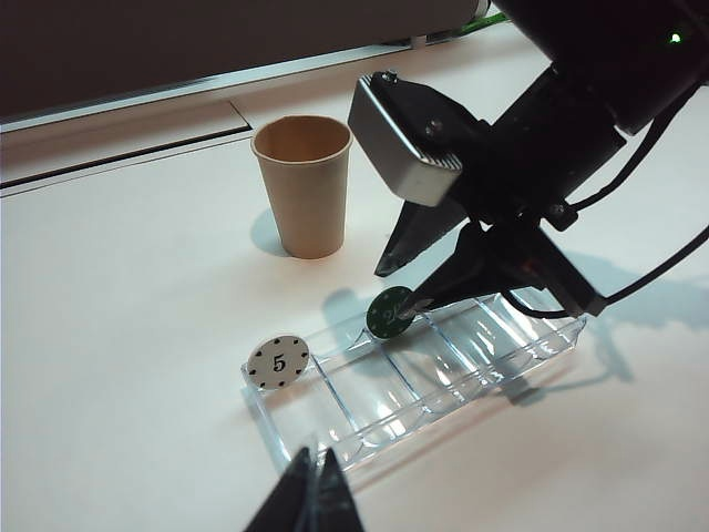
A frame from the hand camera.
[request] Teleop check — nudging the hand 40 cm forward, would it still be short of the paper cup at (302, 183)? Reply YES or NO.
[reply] NO
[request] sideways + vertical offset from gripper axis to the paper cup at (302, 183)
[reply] The in-plane displacement from the gripper axis to the paper cup at (302, 183) amounts to 0.036 m left and 0.039 m down.
